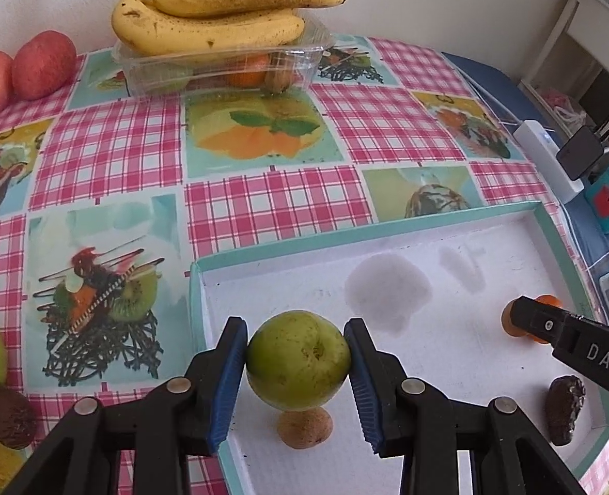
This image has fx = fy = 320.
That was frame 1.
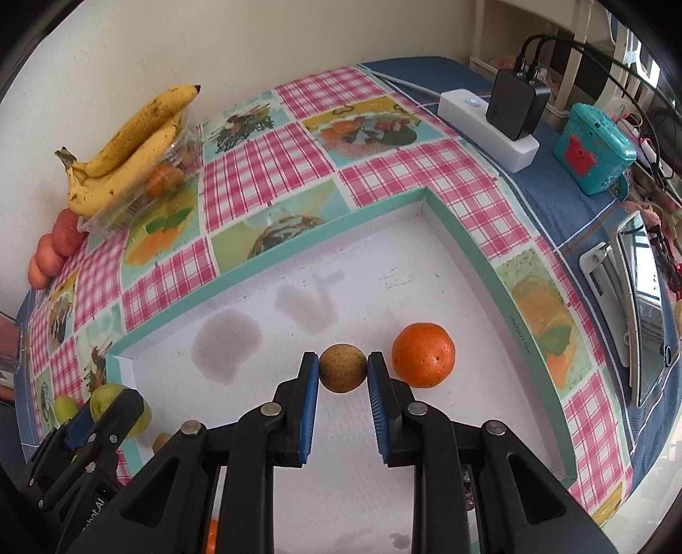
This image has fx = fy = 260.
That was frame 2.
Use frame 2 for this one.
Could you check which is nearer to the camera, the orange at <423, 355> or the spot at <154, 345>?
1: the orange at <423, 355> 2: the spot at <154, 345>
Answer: 1
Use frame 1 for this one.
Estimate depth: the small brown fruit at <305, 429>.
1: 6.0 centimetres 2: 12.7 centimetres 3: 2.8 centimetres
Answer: 2
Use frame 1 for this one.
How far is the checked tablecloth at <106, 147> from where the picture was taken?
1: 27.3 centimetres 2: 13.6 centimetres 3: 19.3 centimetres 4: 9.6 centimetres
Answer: 3
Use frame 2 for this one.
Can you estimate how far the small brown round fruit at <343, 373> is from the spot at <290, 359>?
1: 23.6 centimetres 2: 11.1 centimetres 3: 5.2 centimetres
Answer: 3
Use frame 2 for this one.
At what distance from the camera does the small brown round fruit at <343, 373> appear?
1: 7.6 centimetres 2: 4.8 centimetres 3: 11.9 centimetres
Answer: 3
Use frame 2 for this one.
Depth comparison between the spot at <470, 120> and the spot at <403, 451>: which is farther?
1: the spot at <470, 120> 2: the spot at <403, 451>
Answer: 1
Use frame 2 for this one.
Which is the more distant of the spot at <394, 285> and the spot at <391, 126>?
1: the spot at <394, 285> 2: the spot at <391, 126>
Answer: 2
